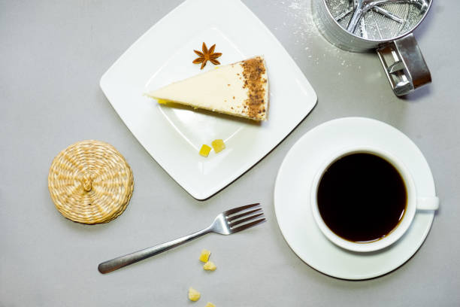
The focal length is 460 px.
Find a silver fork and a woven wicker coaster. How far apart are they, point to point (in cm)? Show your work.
Silver fork: pixel (218, 226), depth ≈ 47.6 cm
Woven wicker coaster: pixel (90, 182), depth ≈ 47.0 cm
Offset in the image plane ≈ 13.7 cm
Depth offset = 47.6 - 47.0 = 0.6 cm
Straight-line distance = sqrt(offset in the image plane^2 + depth offset^2) = sqrt(13.7^2 + 0.6^2) = 13.7 cm
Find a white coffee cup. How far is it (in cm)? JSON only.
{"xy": [410, 205], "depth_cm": 40.4}
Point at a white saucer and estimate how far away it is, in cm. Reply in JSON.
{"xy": [301, 209], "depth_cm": 44.7}
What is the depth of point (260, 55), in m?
0.47
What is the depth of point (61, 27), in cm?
49.5
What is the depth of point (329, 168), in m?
0.42
